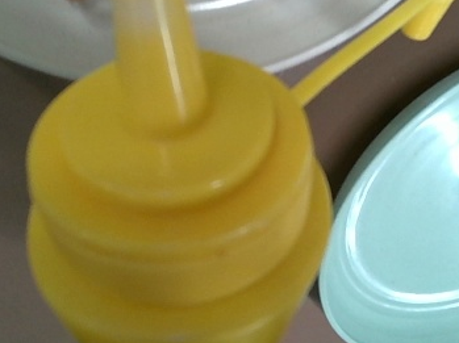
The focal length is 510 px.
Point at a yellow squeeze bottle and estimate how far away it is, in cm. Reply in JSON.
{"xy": [171, 241], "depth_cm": 7.0}
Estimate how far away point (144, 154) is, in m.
0.074
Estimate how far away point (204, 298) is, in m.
0.075
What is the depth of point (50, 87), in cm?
17.7
